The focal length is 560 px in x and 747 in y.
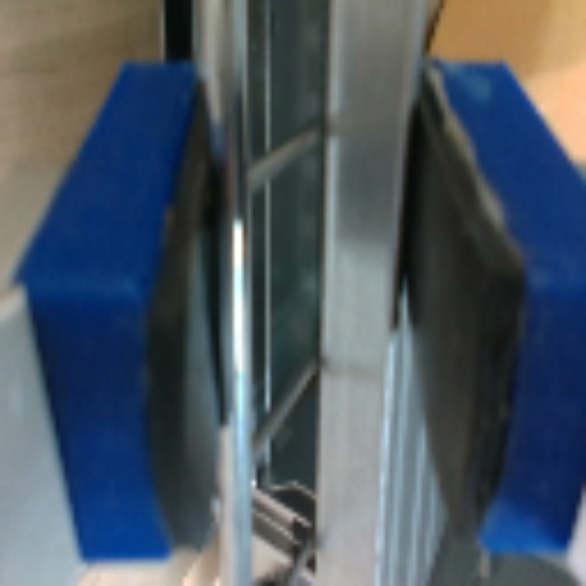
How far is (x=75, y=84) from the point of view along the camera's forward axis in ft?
0.620

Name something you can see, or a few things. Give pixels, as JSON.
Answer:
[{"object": "pan", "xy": [345, 322]}]

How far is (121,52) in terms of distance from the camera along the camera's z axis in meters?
0.202

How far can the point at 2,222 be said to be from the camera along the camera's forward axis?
172 mm

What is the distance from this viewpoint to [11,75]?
0.170 metres
